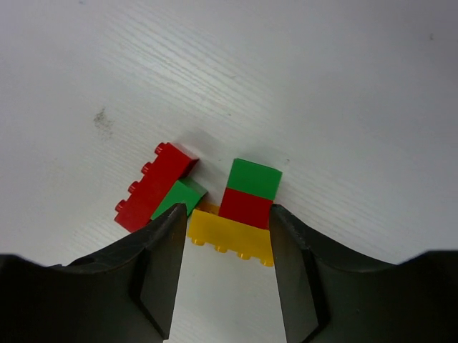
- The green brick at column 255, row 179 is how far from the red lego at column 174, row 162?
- 2.0 in
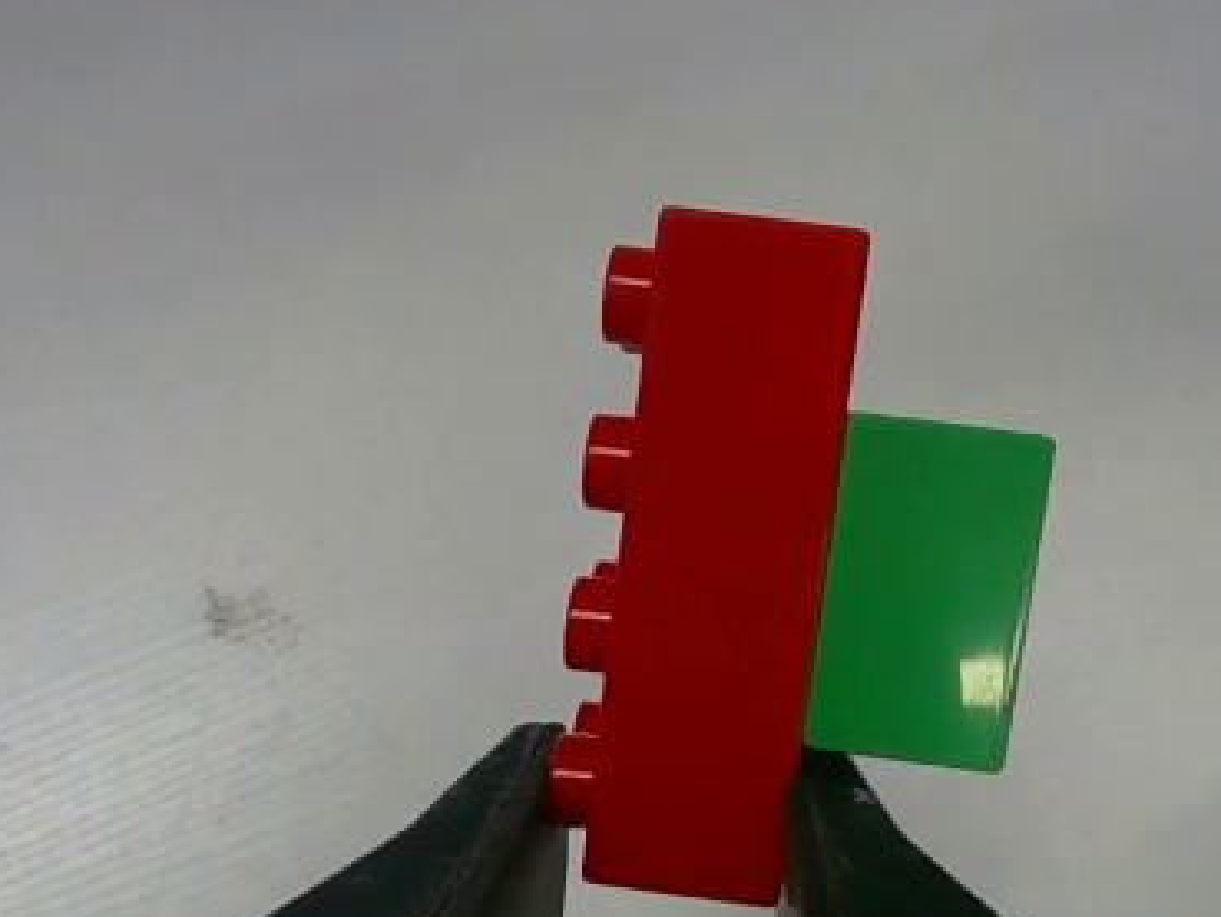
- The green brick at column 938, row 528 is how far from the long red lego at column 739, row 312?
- 1.0 in
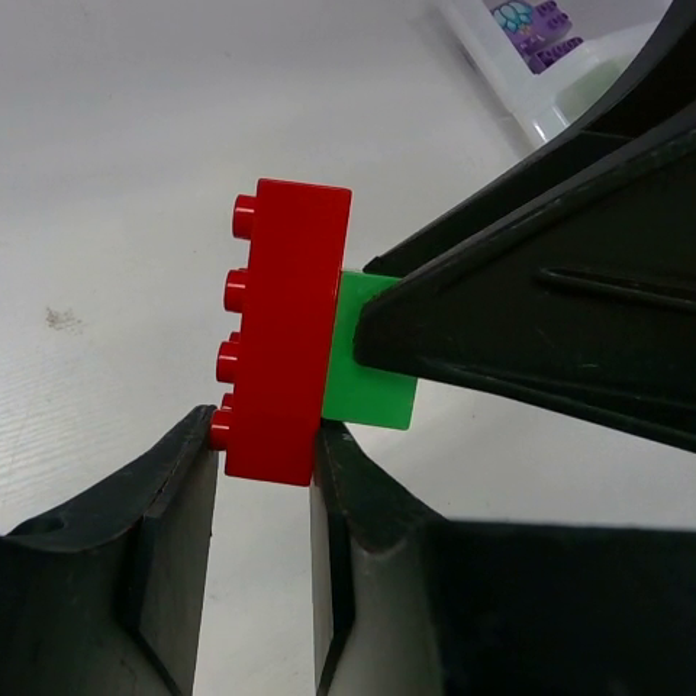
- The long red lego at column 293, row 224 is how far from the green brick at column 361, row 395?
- 1.5 in
